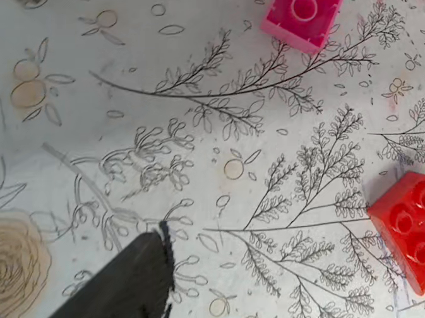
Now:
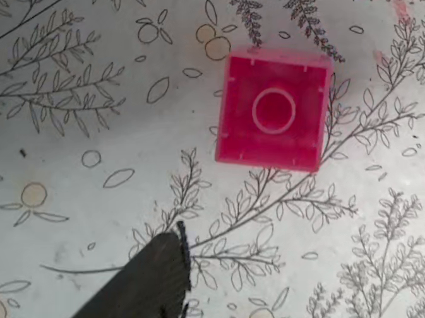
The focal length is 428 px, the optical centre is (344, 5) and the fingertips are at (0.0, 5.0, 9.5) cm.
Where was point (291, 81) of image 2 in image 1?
out of view
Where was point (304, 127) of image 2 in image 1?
[318, 24]
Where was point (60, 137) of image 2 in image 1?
out of view
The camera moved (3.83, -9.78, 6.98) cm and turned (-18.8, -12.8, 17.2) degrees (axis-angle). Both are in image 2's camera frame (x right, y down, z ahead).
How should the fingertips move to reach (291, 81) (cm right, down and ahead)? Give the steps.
Same point in image 1: out of view, so can't triangulate
Estimated depth ≈ 13.1 cm
Right of the camera = (x − centre x) × depth ÷ focal length = (291 − 344) × 13.1 ÷ 428 = -1.6 cm
Down from the camera = (y − centre y) × depth ÷ focal length = (81 − 5) × 13.1 ÷ 428 = 2.3 cm
From the fingertips = (right, down, depth) − fingertips = (-1.6, 2.3, 13.1) − (0.0, 5.0, 9.5) = (-1.6, -2.7, 3.6) cm
Would the fingertips close on that exact spot? no
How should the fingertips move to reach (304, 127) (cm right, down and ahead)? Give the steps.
Same point in image 1: (318, 24)
Lens distortion: small
Corrected for the turn = (318, 24) rotated by (18.8, 12.8, -17.2) degrees = (400, -126)
Parallax in y = -126 − 127 = -253 px
Pixels from centre = -126 − 5 = -131 px
Depth = (focal length × move down − pixels from centre × move ahead) ÷ parallax = (428 × (-9.78) − (-131) × 6.98) ÷ (-253) = (-4185.84 − (-914.38)) ÷ (-253) = -3271.46 ÷ (-253) = 12.9 cm
Right of the camera ≈ -1.2 cm
Down from the camera ≈ 3.5 cm
From the fingertips = (right, down, depth) − fingertips = (-1.2, 3.5, 12.9) − (0.0, 5.0, 9.5) = (-1.2, -1.5, 3.4) cm
Would the fingertips close on that exact spot? no
